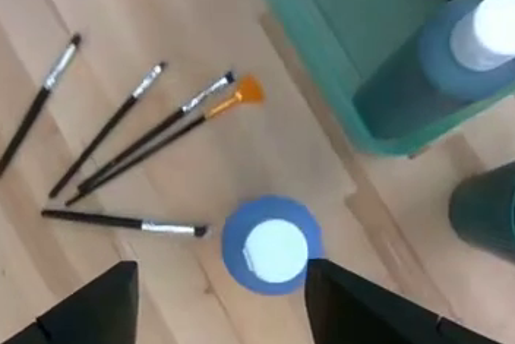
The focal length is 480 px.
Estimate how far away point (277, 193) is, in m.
0.364
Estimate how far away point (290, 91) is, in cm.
36.4
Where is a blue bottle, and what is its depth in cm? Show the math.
Position in the image: (461, 59)
Opposite edges: (425, 24), (476, 100)
Apparent size = sqrt((476 - 425)^2 + (100 - 24)^2) = 92 px
Real size ≈ 4.3 cm
Distance = focal length * real size / apparent size = 480 * 4.3 / 92 = 22.4 cm
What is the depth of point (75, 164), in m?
0.378
